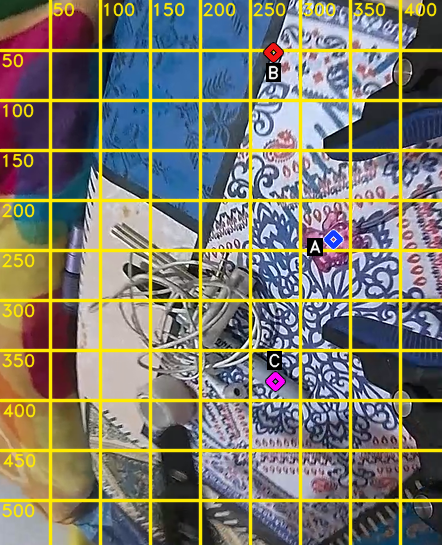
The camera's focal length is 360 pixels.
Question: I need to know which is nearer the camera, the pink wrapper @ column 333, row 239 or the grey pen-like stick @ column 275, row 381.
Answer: pink wrapper

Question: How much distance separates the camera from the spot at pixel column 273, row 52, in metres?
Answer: 0.146

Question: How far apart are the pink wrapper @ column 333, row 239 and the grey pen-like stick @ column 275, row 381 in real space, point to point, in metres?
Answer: 0.080

